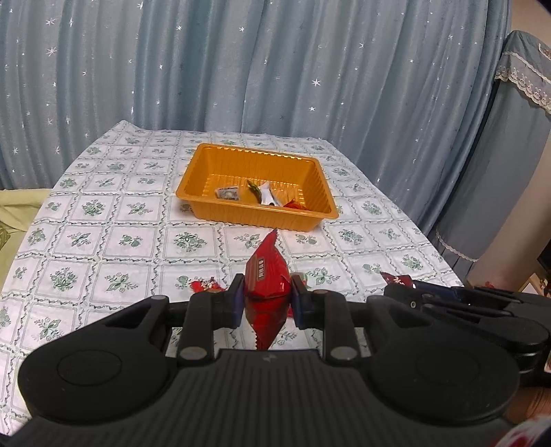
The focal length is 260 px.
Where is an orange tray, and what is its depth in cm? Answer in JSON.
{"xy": [215, 166], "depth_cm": 56.5}
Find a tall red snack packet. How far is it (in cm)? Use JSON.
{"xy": [267, 272], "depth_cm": 13.5}
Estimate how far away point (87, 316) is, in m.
0.252
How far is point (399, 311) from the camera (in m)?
0.083
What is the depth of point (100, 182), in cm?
47.8
